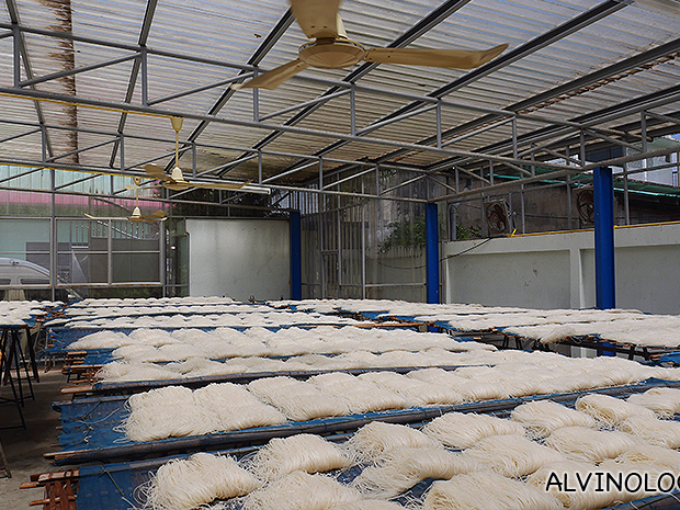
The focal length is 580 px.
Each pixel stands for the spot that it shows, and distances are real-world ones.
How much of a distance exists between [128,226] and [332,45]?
1229 centimetres

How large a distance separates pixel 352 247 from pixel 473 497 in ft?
41.0

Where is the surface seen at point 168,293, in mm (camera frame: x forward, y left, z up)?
(14847, 4333, -970)

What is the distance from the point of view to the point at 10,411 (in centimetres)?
835

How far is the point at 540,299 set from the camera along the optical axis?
11134 millimetres

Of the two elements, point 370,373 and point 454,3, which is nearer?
point 370,373

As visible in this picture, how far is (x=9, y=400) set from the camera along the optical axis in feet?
24.0

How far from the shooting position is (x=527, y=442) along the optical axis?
7.22 feet

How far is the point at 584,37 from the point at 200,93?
4.99 metres

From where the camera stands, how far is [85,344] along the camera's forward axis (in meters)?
4.79

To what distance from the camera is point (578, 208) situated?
12.1 meters

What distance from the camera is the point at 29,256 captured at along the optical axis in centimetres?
1337

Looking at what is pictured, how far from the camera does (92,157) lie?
1302 cm

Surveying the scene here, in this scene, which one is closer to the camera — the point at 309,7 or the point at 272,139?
the point at 309,7

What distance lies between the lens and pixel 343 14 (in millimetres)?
5755

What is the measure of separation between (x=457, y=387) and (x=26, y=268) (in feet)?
41.8

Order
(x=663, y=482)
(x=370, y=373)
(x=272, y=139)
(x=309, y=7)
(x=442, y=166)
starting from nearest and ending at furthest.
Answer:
(x=663, y=482), (x=309, y=7), (x=370, y=373), (x=272, y=139), (x=442, y=166)

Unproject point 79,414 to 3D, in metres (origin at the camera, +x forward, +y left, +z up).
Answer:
(2.78, 1.23, -0.75)

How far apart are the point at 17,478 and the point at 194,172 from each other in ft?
19.1

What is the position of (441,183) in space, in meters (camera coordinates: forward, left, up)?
(13.42, -2.36, 1.65)

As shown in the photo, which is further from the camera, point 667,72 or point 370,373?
point 667,72

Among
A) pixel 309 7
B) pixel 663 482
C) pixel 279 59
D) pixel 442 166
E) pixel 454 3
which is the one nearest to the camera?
pixel 663 482

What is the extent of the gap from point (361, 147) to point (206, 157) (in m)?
3.51
